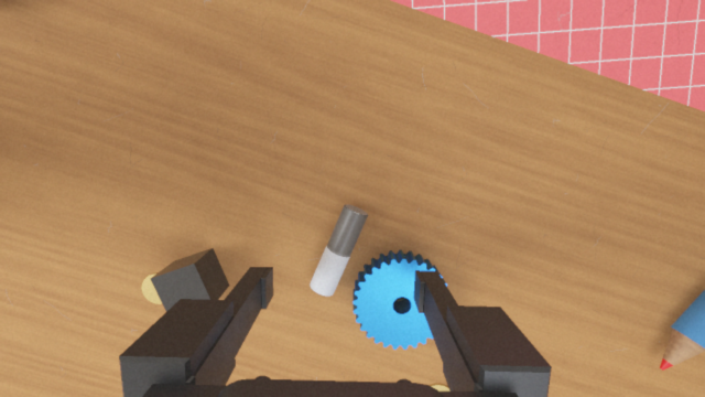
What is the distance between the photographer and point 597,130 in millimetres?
189

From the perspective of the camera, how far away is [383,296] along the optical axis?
0.191 metres

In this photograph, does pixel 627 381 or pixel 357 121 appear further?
pixel 627 381

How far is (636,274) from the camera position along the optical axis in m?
0.205

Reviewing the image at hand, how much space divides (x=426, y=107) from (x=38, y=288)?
0.808 feet

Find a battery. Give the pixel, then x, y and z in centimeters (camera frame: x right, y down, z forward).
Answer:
(338,249), at (-0.7, 2.7, 18.7)

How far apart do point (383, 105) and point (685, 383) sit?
25.3cm

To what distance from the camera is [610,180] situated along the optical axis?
19.4cm

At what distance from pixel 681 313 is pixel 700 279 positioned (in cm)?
2.3

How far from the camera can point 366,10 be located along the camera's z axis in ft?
0.582

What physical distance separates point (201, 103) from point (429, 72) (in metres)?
0.121

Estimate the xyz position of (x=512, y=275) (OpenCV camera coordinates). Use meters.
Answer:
(0.093, 0.044, 0.205)

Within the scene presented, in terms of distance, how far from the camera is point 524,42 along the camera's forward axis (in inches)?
7.11

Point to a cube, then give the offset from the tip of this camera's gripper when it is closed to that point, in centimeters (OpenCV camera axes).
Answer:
(191, 279), offset (-7.8, 0.1, 0.9)

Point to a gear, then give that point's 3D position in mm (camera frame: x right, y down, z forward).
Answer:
(381, 294), at (16, 52, 191)

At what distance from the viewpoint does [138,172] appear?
0.194 metres

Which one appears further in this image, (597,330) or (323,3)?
(597,330)

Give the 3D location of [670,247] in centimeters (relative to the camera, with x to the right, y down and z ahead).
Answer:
(18.2, 2.8, 20.1)

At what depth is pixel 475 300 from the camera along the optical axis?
208 millimetres

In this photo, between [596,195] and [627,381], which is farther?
[627,381]
